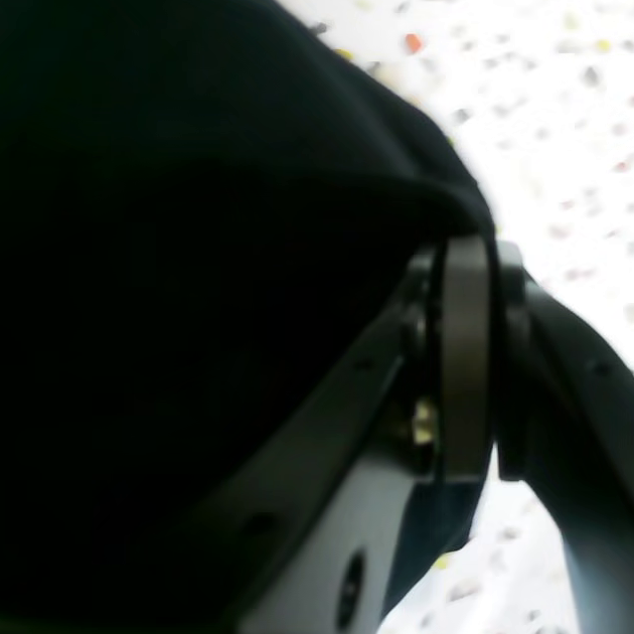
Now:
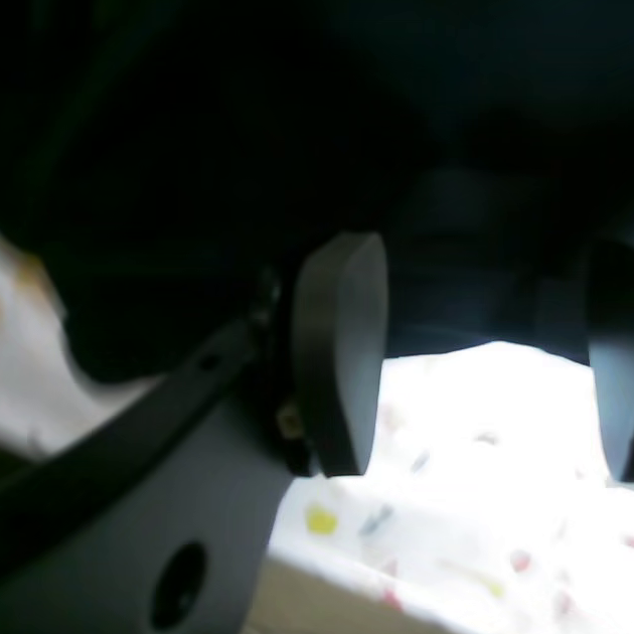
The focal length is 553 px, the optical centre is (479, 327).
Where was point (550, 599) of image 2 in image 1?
out of view
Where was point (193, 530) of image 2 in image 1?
on the gripper
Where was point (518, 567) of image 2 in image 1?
out of view
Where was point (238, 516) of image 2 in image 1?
on the gripper
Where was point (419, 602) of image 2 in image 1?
out of view
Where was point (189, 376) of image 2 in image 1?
on the gripper
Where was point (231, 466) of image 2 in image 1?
on the gripper
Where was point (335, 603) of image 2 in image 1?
out of view
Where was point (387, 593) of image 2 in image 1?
out of view
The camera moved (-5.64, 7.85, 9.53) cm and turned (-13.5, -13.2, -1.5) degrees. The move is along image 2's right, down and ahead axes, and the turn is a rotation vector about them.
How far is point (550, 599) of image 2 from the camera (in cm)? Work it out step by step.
Same point in image 1: out of view, so can't triangulate
Estimated depth ≈ 22.0 cm
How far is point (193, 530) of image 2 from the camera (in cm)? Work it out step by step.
Same point in image 1: it moves with the camera, so can't triangulate
Estimated depth ≈ 7.0 cm
